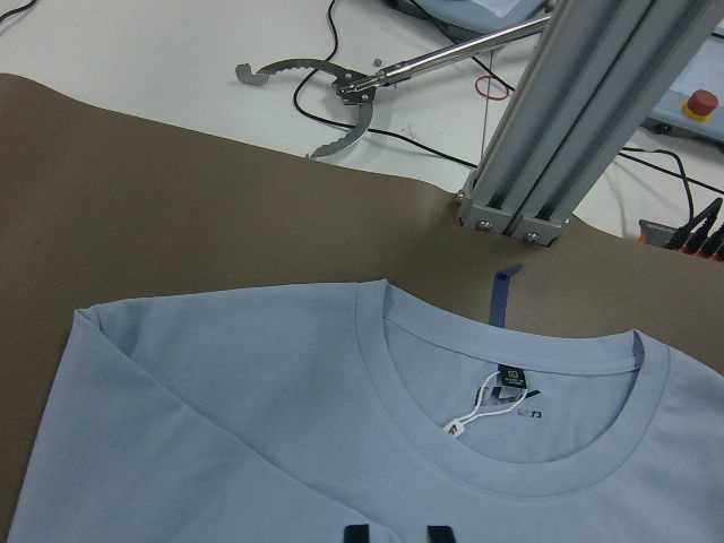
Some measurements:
Q1. Point to the grey characters, then give the depth in inches.
A1. (528, 414), 12 inches

Q2. Depth estimate for the small black square neck label, please. Give it in inches. Digits only.
A2. 12

